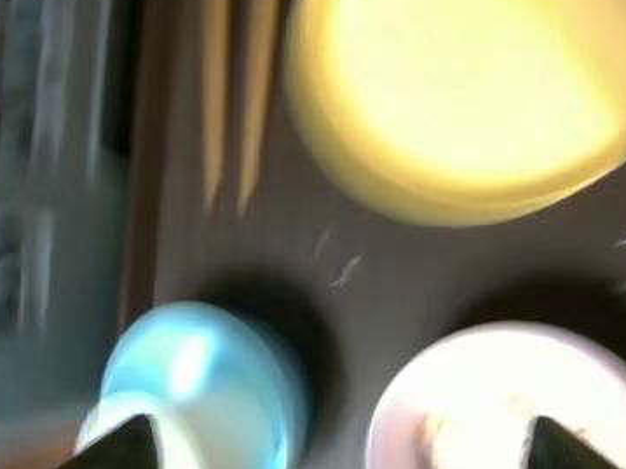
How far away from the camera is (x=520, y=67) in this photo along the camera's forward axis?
0.263 metres

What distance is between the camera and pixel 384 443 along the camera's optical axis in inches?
10.10

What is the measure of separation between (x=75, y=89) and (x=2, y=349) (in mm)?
148

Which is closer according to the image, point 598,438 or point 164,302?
point 598,438

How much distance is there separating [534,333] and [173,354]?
0.649ft

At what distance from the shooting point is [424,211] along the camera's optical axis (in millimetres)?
284

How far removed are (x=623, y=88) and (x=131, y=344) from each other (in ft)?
0.893

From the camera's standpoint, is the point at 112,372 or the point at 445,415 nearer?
the point at 445,415

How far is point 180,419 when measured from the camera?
24.4 centimetres

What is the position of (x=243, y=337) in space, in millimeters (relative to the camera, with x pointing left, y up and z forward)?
(34, -51, 282)

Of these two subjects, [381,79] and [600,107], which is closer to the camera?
[600,107]

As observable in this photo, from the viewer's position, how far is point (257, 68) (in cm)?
32.6

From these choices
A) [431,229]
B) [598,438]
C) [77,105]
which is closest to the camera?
[598,438]

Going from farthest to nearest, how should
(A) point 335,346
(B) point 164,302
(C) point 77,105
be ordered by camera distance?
(B) point 164,302 → (C) point 77,105 → (A) point 335,346

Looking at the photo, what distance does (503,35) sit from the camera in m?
0.267

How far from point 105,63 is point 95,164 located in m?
0.060

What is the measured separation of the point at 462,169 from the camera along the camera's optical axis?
0.274 meters

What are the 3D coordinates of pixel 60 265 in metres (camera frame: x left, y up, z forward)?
(0.145, -0.018, 0.329)

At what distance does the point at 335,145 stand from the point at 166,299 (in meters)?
0.144

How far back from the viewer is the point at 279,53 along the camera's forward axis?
320 mm

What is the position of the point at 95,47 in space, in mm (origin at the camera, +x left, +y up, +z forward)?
(125, 107, 334)

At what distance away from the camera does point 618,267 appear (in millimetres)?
246

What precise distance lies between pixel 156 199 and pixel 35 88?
89mm
